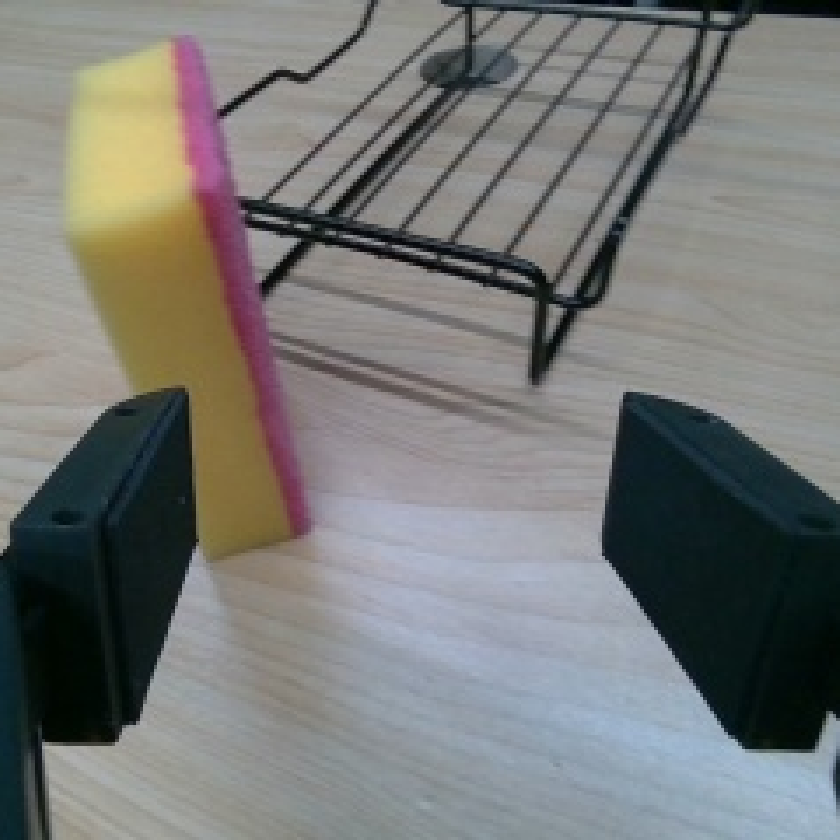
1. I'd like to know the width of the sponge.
~3.0 centimeters
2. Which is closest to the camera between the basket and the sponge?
The sponge
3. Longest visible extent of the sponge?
~12.1 centimeters
